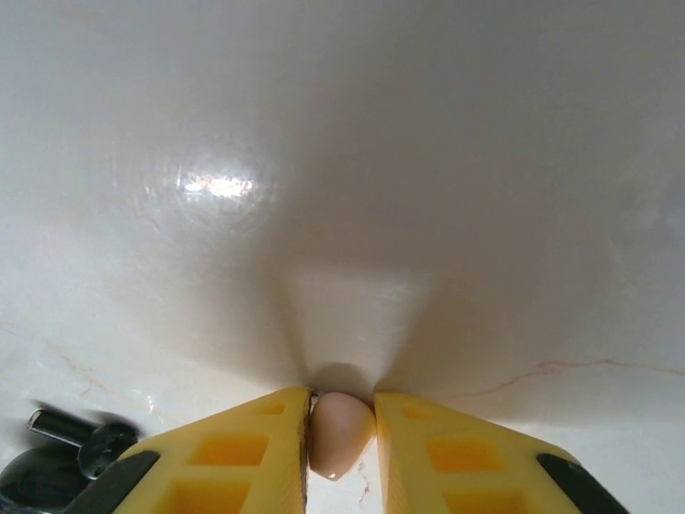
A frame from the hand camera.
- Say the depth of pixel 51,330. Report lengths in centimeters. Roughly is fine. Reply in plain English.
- About 9 centimetres from the camera.
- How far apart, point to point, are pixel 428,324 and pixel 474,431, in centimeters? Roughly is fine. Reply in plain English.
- Roughly 2 centimetres.
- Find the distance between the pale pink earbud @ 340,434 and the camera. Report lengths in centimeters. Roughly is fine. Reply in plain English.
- Maybe 8 centimetres.
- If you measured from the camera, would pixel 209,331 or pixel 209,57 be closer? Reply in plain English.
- Pixel 209,57, by the look of it.
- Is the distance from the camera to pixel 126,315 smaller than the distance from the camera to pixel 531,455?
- no
